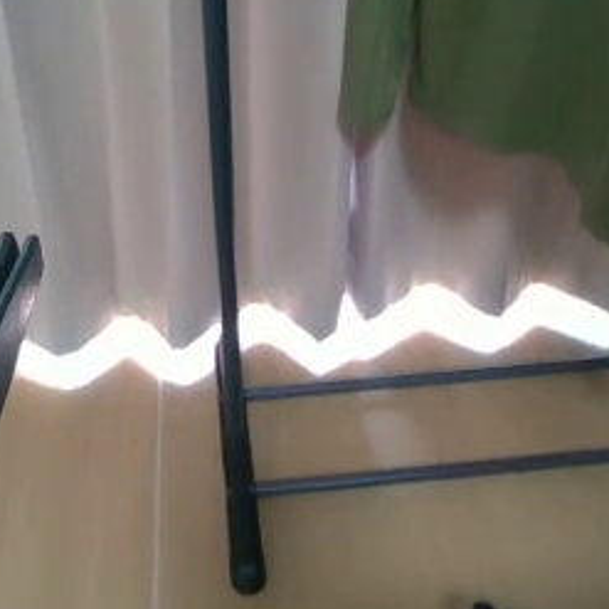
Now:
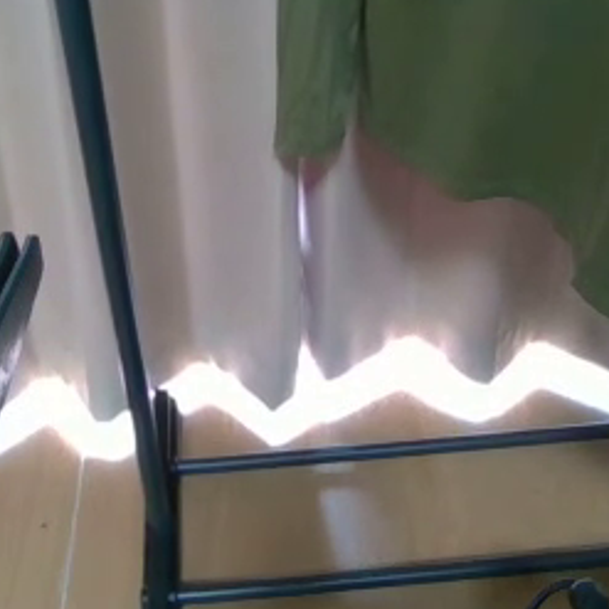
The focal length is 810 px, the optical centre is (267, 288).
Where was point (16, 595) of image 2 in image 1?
[117, 493]
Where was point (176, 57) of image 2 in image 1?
[257, 49]
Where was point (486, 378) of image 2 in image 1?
[497, 312]
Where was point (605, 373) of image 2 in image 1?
[592, 310]
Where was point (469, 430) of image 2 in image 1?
[482, 361]
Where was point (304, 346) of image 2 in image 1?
[347, 290]
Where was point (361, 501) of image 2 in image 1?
[397, 419]
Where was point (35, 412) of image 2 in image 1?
[117, 347]
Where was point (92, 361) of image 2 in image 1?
[170, 304]
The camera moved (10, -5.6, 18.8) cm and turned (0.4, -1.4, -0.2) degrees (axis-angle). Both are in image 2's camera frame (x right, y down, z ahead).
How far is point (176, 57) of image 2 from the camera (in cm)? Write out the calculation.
Same point in image 1: (257, 49)
Lens distortion: small
With the camera's turn undone = (257, 49) rotated by (-0.4, 1.4, 0.2) degrees = (278, 55)
Parallax in x = 278 - 176 = 102 px
Pixels from centre = 278 - 267 = 11 px
Depth = (focal length * move right - pixels from centre * move ahead) / parallax = (810 * 10 - 11 * 18.8) / 102 = (8100 - 206.8) / 102 = 7893.2 / 102 = 77.4 cm
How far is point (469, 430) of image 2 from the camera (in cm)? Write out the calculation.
Same point in image 1: (482, 361)
Lens distortion: small
With the camera's turn undone = (482, 361) rotated by (-0.4, 1.4, 0.2) degrees = (503, 368)
Parallax in y = 368 - 430 = -62 px
Pixels from centre = 368 - 288 = 80 px
Depth = (focal length * move down - pixels from centre * move ahead) / parallax = (810 * (-5.6) - 80 * 18.8) / (-62) = (-4536 - 1504) / (-62) = -6040 / (-62) = 97.4 cm
